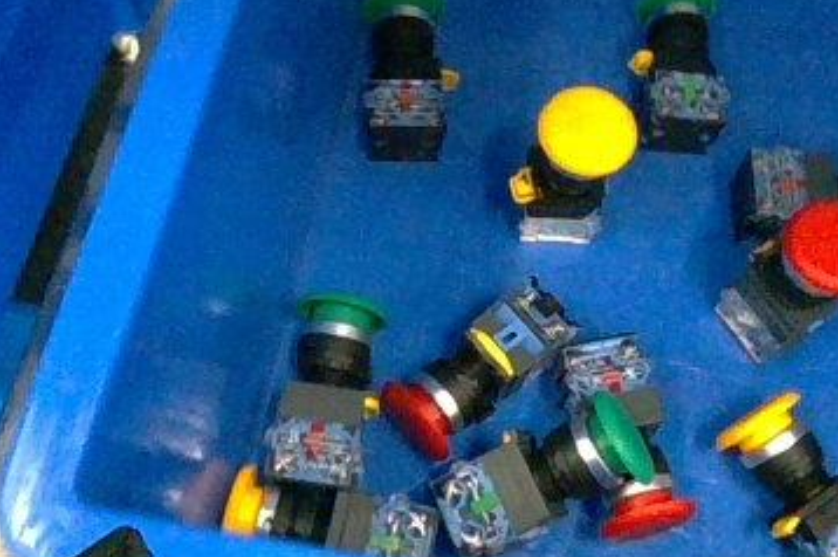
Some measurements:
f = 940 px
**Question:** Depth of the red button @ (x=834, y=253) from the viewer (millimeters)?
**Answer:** Maybe 343 millimeters.

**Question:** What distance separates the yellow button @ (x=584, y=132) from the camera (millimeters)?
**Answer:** Close to 353 millimeters.

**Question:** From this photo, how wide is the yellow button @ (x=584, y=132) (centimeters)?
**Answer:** That'd be about 3.7 centimeters.

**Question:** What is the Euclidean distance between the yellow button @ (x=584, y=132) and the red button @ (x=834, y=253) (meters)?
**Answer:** Looks like 0.103 meters.

